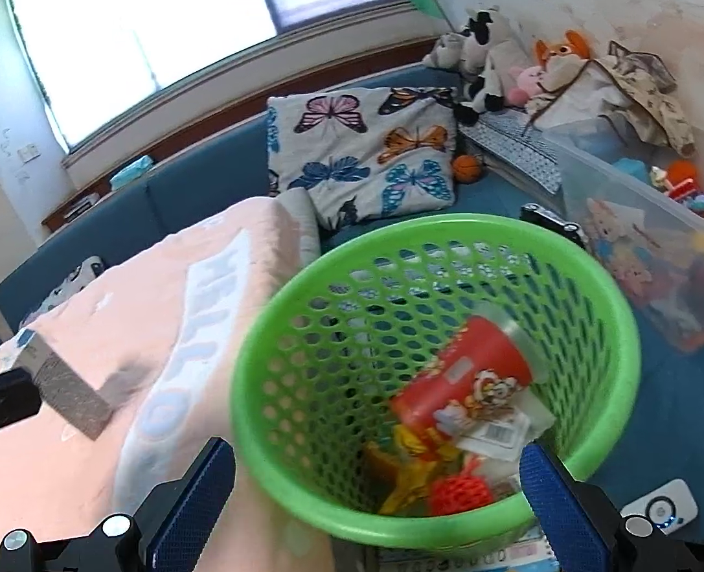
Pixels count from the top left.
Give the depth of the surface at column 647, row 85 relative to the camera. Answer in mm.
Estimated at 528 millimetres.
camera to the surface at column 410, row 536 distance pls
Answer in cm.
It's about 14.7 centimetres away.
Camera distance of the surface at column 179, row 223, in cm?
Maybe 131.4 centimetres.
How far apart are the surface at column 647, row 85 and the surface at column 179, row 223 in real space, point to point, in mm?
My estimate is 1401 millimetres.
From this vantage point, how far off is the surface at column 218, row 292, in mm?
Its depth is about 411 millimetres.
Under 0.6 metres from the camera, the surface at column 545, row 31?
Nope
